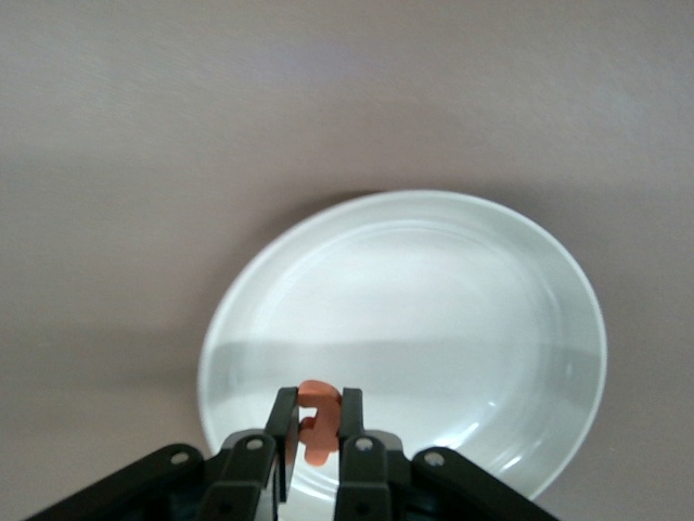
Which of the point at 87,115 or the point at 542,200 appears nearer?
the point at 87,115

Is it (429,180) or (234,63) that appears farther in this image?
(429,180)

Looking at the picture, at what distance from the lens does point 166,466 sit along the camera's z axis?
4.17 inches

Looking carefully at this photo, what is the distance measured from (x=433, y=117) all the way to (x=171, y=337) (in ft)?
0.546

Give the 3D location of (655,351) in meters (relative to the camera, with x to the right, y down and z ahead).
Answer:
(0.173, 0.050, 0.235)

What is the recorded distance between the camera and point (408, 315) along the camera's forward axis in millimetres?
213

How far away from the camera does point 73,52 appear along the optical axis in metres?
0.174

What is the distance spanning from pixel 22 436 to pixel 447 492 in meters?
0.235

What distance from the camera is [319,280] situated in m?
0.202

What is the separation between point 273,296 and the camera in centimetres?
19.9

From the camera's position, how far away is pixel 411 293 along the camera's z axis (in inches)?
8.24

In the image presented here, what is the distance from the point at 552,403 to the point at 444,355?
0.211ft

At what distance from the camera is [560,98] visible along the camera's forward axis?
0.194 m

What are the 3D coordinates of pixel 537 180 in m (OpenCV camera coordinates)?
(0.092, -0.040, 0.204)

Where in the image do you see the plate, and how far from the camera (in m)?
(434,304), 0.212 m

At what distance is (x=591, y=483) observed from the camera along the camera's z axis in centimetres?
25.7

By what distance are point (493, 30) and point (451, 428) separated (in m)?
0.201

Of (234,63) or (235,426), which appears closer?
(234,63)
